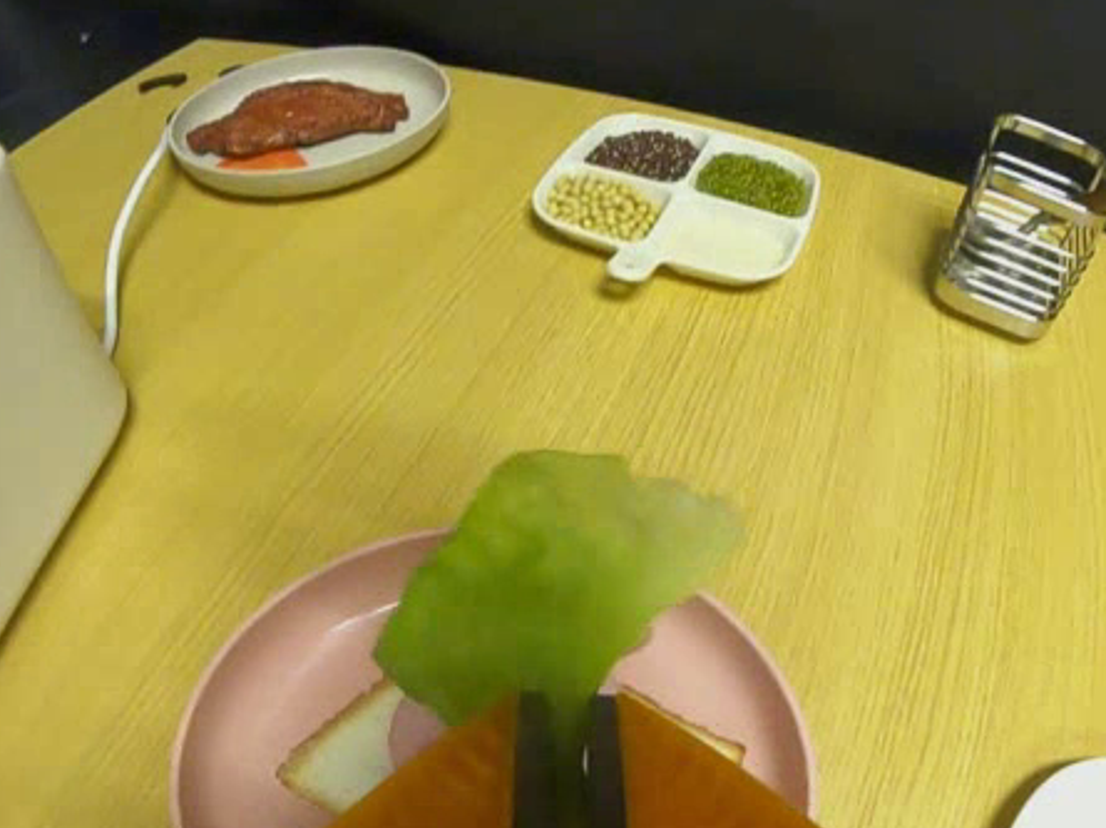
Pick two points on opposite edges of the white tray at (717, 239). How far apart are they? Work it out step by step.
Physical size ≈ 16.9 cm
Edge pixels: (542, 174), (805, 238)
Apparent size = sqrt((805 - 542)^2 + (238 - 174)^2) = 271 px
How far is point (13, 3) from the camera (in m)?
0.69
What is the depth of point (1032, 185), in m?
0.37
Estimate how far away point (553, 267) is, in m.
0.46
